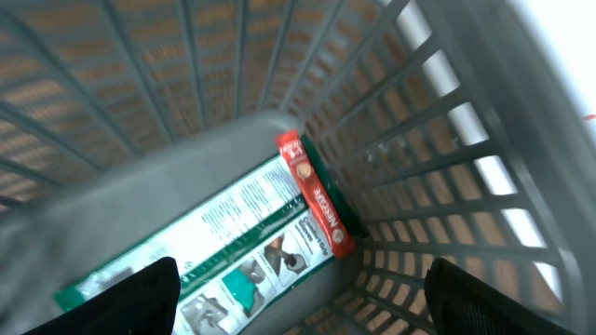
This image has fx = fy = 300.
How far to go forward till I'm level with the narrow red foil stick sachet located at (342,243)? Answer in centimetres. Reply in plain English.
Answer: The axial distance from the jaws to the narrow red foil stick sachet is 20.3 cm.
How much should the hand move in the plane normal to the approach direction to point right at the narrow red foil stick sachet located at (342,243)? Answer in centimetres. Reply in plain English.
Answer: The in-plane displacement from the gripper axis to the narrow red foil stick sachet located at (342,243) amounts to 4.8 cm right and 15.9 cm down.
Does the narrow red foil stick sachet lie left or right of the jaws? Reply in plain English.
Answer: In the photo, the narrow red foil stick sachet is found to the right of the gripper.
